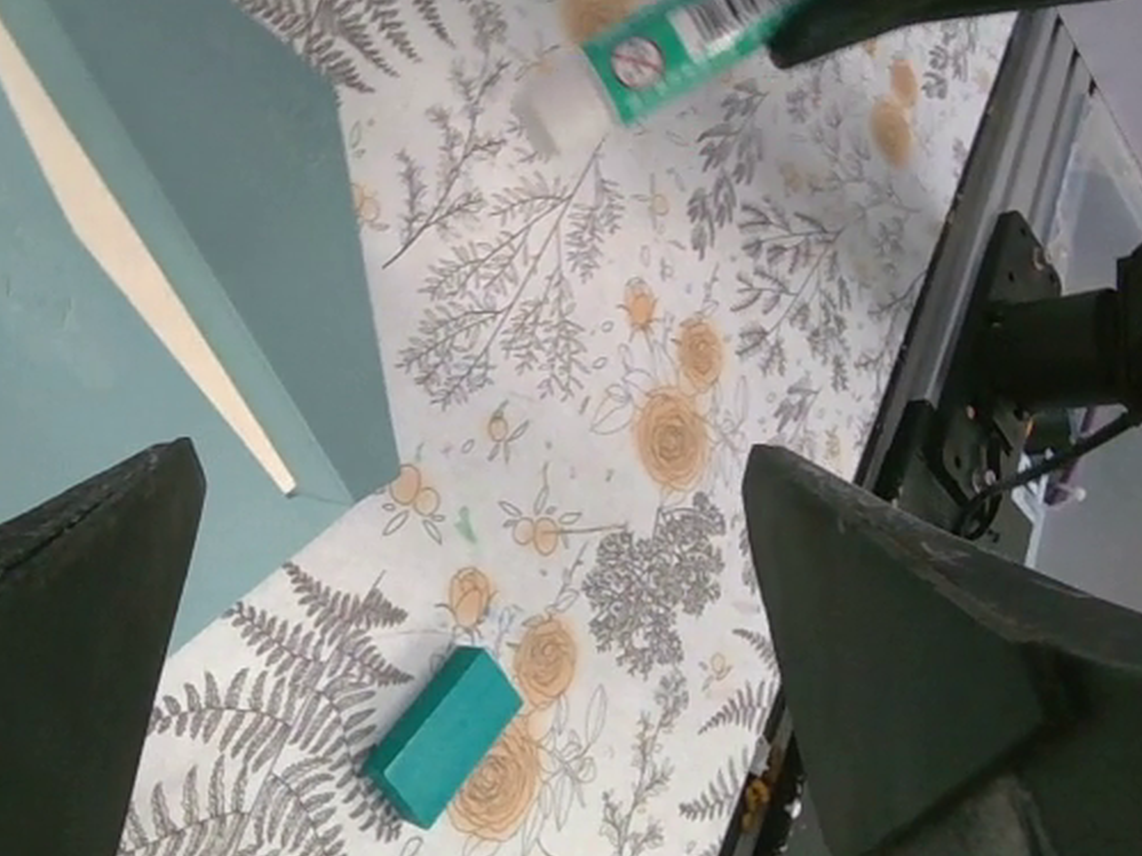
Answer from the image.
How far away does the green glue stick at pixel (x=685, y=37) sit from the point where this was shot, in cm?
Approx. 19.0 cm
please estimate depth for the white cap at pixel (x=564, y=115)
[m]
Approx. 0.194 m
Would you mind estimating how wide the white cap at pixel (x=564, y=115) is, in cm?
Approx. 1.7 cm
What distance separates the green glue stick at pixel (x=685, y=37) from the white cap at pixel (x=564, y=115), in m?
Approx. 0.027 m
